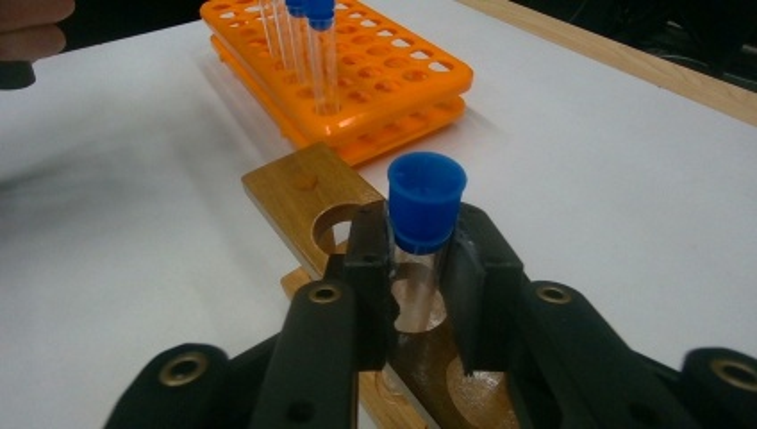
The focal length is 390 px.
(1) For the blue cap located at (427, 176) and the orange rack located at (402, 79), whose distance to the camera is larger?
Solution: the orange rack
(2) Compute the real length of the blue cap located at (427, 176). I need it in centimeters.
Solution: around 2.1 centimeters
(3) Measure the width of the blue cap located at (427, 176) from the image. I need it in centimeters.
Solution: around 1.4 centimeters
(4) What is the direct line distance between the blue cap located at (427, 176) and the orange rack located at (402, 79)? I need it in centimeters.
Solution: around 19.6 centimeters
